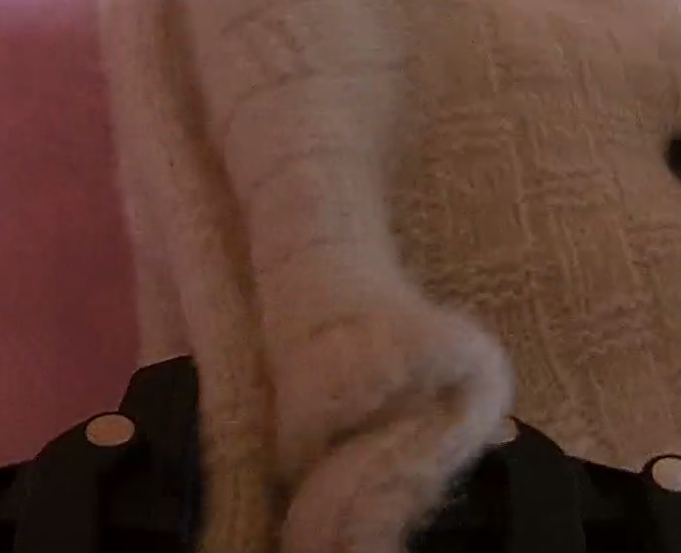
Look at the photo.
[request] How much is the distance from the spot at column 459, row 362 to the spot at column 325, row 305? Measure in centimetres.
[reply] Roughly 2.3 centimetres
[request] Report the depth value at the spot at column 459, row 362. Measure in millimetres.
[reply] Roughly 92 millimetres
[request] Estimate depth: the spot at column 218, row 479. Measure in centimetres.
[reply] Roughly 8.7 centimetres
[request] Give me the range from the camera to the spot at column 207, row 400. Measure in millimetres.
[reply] Roughly 93 millimetres
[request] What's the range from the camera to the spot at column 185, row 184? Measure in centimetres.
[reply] Roughly 11.1 centimetres
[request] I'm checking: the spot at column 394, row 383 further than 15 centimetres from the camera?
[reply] Nope
